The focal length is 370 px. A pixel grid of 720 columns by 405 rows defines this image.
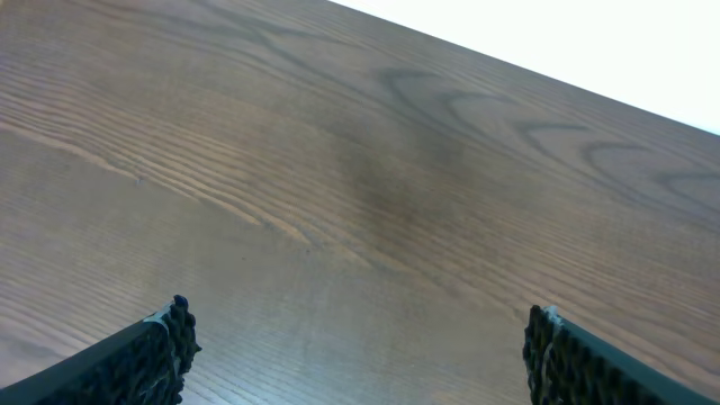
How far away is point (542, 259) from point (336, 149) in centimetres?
28.3

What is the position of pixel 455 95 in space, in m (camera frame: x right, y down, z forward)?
(0.127, -0.149, 0.504)

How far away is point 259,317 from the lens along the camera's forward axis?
1.268 ft

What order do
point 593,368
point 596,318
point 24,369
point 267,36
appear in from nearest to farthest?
point 593,368
point 24,369
point 596,318
point 267,36

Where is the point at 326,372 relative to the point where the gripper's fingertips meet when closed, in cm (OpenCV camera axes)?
(-3.6, 14.1, 27.9)

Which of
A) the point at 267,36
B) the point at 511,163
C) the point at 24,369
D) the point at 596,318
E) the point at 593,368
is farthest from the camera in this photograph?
the point at 267,36

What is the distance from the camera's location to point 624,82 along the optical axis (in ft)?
1.634

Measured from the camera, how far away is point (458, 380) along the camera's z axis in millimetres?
381

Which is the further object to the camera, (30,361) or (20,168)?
(20,168)

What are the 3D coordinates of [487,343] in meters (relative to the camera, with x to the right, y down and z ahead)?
(0.136, 0.153, 0.396)

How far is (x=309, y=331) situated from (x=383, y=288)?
9.1 centimetres

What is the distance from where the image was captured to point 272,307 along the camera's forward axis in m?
0.391

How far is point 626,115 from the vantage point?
20.34 inches

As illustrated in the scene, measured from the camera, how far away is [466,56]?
0.529 metres

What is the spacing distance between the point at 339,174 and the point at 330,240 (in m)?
0.083

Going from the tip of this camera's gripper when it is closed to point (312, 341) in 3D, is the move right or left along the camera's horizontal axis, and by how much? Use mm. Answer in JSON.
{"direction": "left", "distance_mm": 52}

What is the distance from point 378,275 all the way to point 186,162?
0.873 ft

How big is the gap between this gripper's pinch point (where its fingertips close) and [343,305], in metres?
0.313

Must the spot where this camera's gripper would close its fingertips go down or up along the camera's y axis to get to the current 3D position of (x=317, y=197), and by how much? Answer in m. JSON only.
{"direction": "up", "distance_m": 0.040}

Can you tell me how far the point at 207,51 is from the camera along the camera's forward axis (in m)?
0.497

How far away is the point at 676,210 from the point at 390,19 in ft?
1.536

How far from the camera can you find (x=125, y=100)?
0.461 meters

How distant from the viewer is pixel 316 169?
0.450 metres

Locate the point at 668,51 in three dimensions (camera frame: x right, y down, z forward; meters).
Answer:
(0.374, -0.185, 0.442)

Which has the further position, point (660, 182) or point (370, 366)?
point (660, 182)

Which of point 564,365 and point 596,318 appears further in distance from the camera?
point 596,318

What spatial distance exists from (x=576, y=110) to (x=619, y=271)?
0.226 meters
